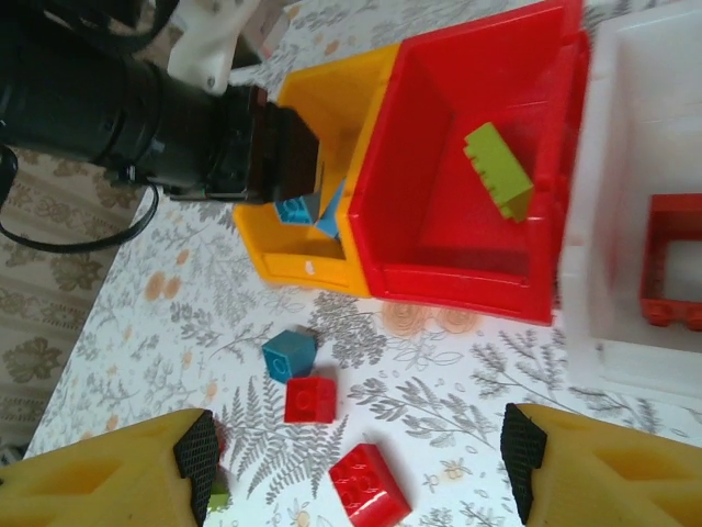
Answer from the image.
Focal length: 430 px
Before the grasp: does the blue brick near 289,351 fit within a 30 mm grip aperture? nope
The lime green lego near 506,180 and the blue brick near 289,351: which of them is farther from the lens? The blue brick is the more distant one.
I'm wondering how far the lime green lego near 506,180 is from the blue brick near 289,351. Around 197 mm, point to point.
